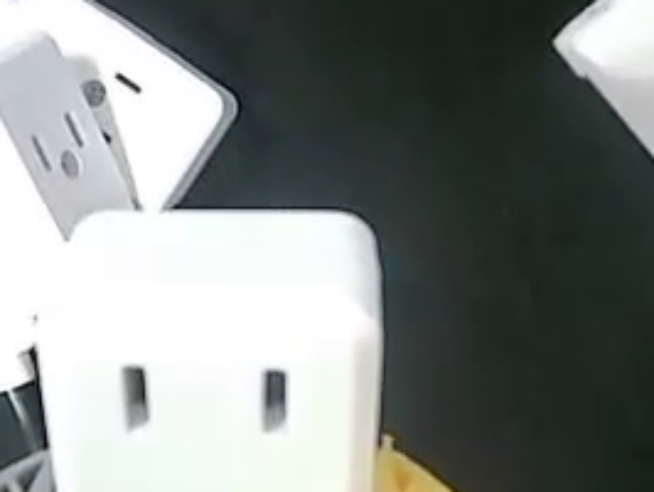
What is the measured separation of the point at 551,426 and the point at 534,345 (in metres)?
0.019

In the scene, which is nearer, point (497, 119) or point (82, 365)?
point (82, 365)

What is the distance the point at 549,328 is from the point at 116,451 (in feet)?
0.522

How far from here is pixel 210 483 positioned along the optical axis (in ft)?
0.371

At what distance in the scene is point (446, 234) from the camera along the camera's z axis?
0.827 ft

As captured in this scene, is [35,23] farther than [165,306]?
Yes

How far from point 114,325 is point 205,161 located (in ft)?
0.433

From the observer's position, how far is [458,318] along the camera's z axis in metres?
0.254

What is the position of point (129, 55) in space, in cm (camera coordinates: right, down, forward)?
(-4.1, -3.9, 22.9)

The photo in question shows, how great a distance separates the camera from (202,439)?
4.35 inches

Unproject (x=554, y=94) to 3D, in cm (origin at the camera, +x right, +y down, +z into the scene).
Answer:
(4.7, -3.2, 24.8)

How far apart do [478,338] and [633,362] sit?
0.108 feet

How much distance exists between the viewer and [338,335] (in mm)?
106

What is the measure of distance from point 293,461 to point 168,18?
0.158 m

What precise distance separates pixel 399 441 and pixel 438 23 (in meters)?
0.092

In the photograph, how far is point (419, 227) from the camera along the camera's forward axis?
0.827 ft

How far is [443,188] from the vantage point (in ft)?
0.823

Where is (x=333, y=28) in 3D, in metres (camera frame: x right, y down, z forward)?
(0.001, -0.047, 0.248)

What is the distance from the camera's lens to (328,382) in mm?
108

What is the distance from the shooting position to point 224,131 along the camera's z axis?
9.86 inches
